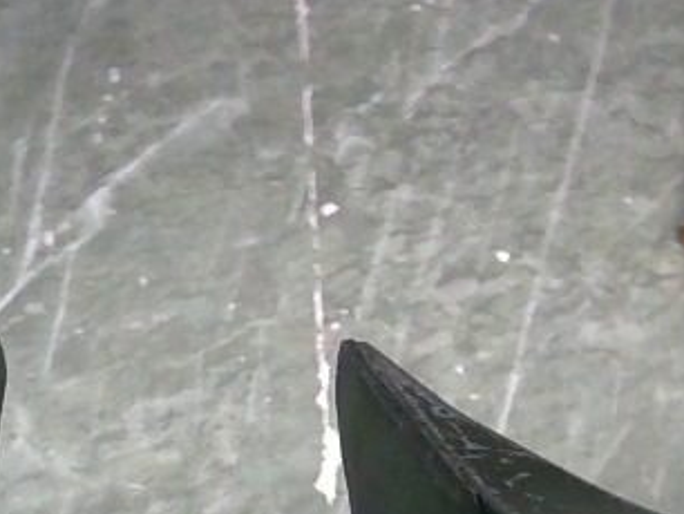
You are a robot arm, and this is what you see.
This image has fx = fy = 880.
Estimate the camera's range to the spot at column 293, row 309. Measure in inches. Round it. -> 18 inches
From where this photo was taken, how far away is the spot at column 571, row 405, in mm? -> 534 millimetres
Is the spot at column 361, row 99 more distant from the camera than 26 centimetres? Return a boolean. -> True
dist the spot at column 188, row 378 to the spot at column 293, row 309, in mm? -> 65 millimetres
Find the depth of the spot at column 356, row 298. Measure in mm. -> 465 millimetres
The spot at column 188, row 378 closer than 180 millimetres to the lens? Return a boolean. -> False
